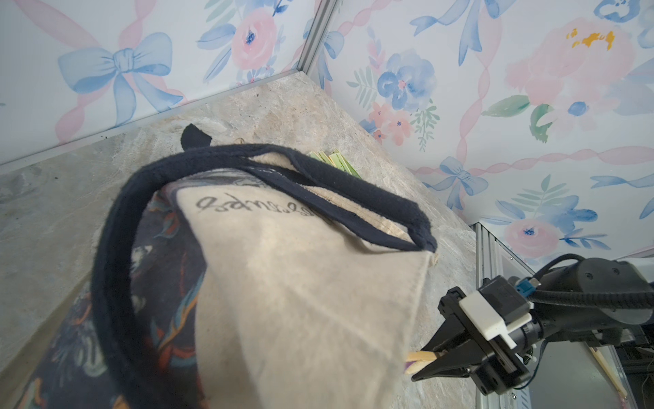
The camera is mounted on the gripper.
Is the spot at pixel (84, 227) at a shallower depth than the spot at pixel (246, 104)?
yep
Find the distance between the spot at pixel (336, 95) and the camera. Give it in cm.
about 71.5 cm
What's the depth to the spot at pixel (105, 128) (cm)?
about 33.4 cm
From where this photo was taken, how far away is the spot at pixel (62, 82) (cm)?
about 26.5 cm
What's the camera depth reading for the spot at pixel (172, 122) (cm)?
about 37.9 cm
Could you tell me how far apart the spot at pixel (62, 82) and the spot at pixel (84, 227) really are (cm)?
about 16.0 cm
